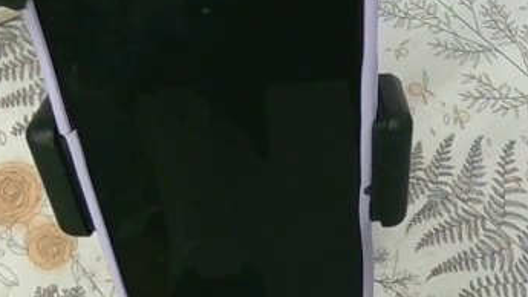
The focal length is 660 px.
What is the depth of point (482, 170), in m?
0.402
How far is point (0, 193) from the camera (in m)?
0.390
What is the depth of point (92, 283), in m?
0.381
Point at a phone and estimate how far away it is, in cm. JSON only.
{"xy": [202, 8], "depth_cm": 13.9}
